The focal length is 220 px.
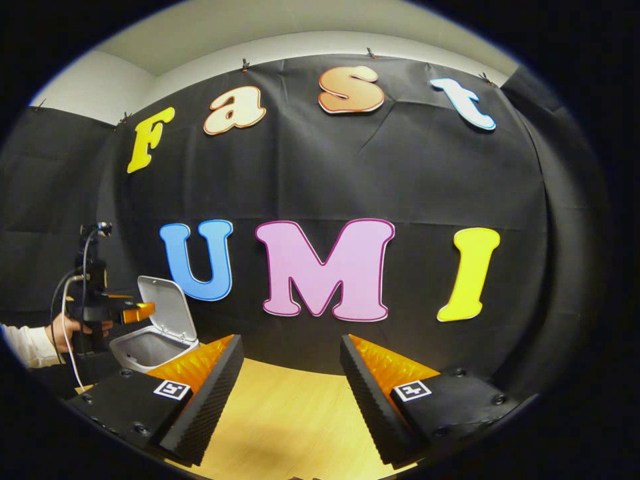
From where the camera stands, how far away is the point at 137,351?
1.180 feet

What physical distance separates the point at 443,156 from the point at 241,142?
57.9 centimetres

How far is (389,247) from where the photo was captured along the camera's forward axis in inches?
19.47

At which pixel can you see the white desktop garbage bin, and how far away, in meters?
(145,353), 0.388 meters

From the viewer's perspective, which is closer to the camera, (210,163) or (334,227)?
(334,227)

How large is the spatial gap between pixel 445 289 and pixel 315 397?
527 millimetres

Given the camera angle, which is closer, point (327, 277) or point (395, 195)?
point (395, 195)

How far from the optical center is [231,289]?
607 millimetres

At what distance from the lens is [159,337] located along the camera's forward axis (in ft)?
1.433

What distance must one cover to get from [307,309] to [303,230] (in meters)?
0.248

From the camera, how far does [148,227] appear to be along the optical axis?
0.642 m

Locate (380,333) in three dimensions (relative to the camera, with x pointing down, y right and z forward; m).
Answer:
(0.297, 0.180, 0.534)

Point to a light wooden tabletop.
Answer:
(279, 420)

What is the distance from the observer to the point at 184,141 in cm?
57.0

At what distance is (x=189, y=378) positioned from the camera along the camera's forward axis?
0.070 metres

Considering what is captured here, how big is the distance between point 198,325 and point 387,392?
0.853 meters

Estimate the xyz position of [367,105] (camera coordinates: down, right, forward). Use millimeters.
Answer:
(-430, 149, 476)

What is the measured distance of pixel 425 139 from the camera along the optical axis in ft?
1.480

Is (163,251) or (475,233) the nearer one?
(475,233)
